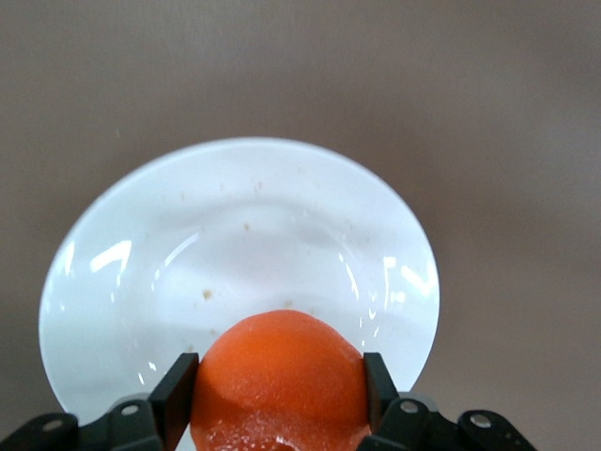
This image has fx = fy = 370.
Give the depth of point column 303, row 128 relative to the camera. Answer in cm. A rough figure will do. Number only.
22
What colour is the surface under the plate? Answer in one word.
Brown
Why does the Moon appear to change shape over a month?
As the Moon orbits the Earth, we see different amounts of its sunlit side.
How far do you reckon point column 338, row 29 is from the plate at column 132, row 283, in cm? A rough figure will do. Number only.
19
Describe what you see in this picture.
A round, orange-coloured object that looks like a fruit is between two black gripper fingers at the bottom of the view. Behind it is a shiny white plate with a few small crumbs or specks on it. The plate rests on a plain brownish surface.
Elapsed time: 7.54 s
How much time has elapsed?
The elapsed time is 7.54 seconds.
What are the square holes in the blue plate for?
The plate is white and has no visible holes.
